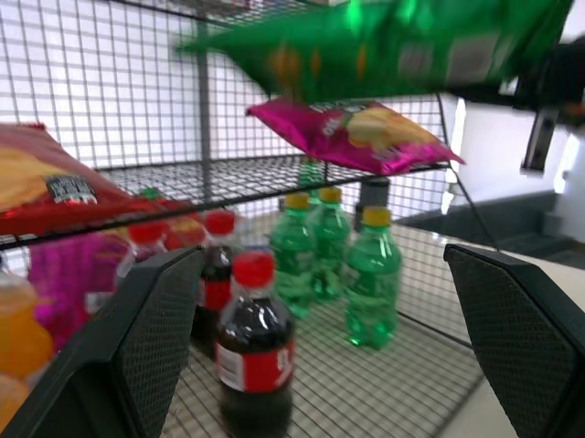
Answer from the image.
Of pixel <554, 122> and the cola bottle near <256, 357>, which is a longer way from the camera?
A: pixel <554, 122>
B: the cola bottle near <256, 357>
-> B
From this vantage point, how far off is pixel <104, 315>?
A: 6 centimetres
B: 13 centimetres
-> A
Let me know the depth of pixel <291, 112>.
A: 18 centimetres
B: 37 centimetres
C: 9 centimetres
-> B
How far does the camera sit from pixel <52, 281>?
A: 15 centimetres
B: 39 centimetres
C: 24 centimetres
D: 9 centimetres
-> B
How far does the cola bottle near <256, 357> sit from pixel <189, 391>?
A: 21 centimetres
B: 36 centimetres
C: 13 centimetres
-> C
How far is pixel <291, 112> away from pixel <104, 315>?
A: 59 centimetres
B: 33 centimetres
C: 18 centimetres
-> B
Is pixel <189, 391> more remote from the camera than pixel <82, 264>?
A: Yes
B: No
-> B
